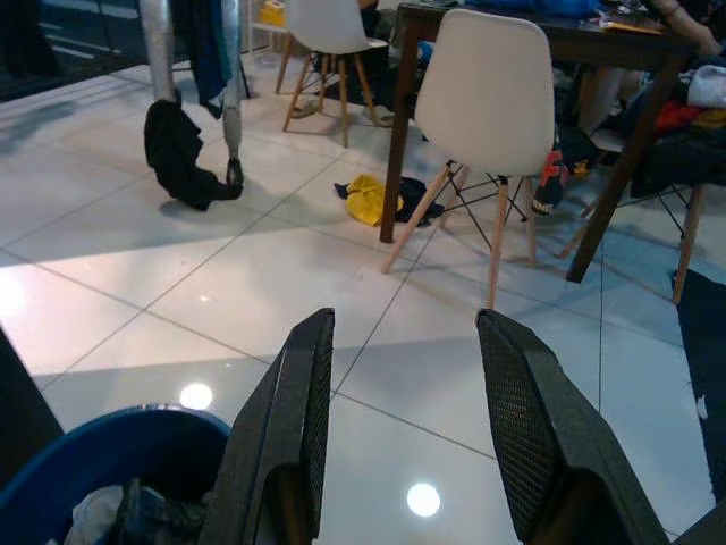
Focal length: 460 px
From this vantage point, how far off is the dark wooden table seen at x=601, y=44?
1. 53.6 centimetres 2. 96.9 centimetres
2
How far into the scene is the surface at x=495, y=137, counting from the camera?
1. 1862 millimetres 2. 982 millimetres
2
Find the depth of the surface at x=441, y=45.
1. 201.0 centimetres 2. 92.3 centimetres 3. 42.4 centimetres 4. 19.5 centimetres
2
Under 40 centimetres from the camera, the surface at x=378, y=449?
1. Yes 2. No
2
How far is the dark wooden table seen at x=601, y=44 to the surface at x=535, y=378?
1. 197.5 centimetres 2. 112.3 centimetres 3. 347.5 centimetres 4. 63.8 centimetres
2
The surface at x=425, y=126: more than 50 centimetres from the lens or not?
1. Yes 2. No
1
